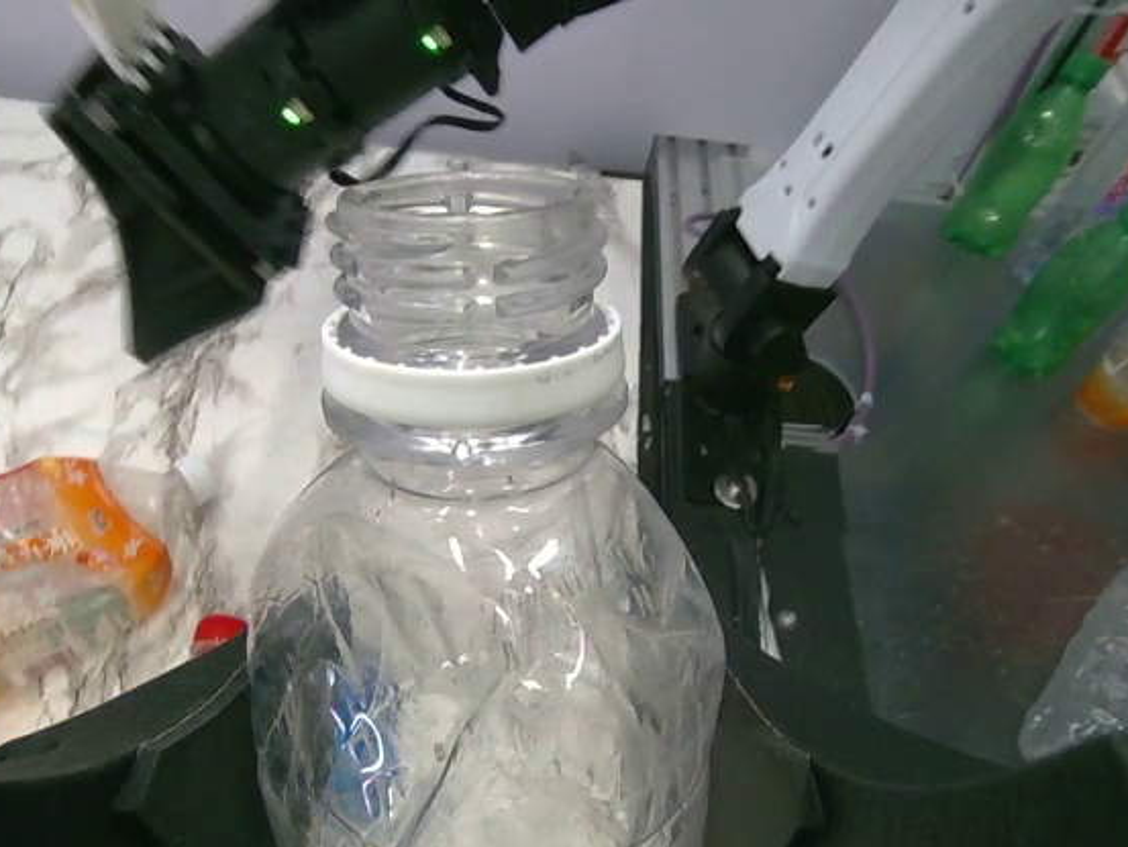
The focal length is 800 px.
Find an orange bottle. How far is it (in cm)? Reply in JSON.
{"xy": [19, 580], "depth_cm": 42.5}
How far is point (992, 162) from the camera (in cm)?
68.1
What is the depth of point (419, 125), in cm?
73.8
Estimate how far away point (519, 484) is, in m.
0.08
